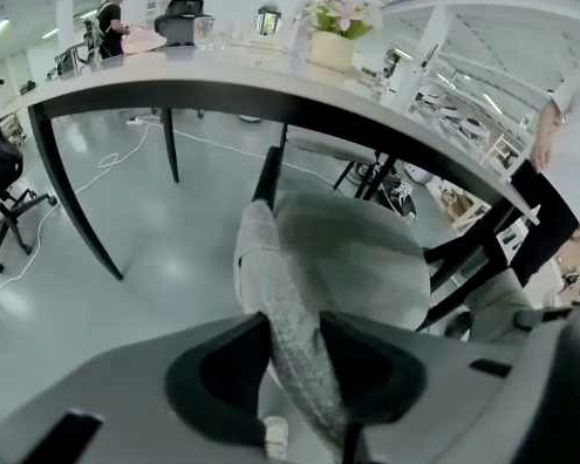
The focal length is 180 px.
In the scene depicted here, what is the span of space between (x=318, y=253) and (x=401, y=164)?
2.284m

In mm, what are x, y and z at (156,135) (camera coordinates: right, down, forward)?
(-1179, -839, 1225)

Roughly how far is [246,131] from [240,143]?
0.252 m

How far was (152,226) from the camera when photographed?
76.9cm

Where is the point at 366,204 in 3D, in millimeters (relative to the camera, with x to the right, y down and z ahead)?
(210, -76, 460)

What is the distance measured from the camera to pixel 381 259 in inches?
14.66

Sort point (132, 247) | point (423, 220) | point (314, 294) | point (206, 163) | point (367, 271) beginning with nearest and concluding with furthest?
point (314, 294) < point (367, 271) < point (132, 247) < point (206, 163) < point (423, 220)

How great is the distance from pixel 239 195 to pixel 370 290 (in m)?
0.896

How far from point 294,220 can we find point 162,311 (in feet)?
2.131

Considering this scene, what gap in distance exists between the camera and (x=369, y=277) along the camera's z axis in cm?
34.4

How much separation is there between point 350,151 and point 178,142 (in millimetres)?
1338

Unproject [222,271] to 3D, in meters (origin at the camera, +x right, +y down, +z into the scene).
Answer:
(-0.297, 0.173, 0.742)

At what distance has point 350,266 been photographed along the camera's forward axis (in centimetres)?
34.9

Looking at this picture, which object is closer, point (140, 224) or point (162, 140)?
point (140, 224)

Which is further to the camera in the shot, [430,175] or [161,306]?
[430,175]

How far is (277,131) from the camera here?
64.17 inches

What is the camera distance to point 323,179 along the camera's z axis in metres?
1.302

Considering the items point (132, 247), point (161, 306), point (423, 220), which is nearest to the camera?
point (161, 306)

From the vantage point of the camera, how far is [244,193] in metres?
1.032

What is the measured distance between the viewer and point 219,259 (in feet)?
2.524

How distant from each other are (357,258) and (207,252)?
2.182 ft

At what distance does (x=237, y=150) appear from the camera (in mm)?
1288

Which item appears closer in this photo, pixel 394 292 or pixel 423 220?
pixel 394 292
